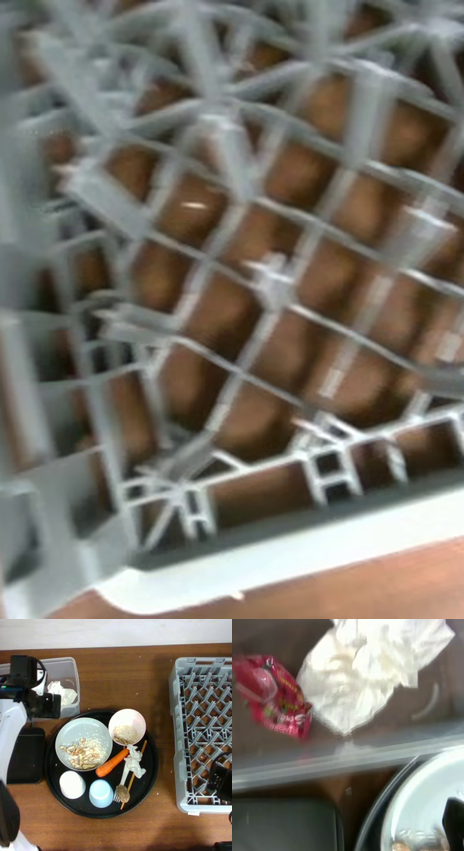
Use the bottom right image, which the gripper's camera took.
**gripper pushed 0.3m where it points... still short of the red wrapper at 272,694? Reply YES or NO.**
NO

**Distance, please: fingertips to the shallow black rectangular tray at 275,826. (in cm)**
16.9

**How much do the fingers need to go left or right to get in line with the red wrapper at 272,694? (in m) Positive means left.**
+0.056

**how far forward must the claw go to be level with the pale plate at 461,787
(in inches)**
3.9

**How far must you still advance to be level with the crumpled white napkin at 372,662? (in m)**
0.132

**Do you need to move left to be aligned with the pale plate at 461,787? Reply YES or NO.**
NO

